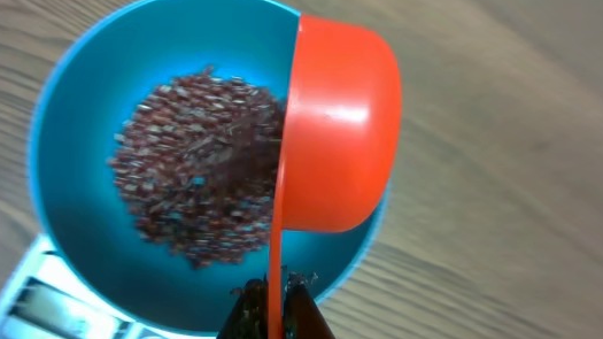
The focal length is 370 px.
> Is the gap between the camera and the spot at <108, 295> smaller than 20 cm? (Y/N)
Y.
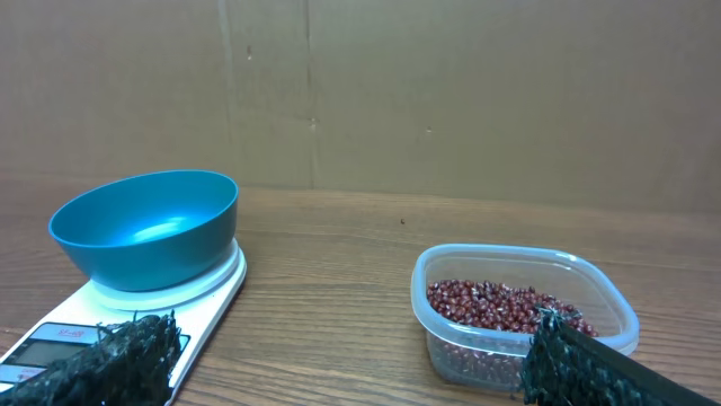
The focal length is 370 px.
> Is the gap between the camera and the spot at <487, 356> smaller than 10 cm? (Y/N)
N.
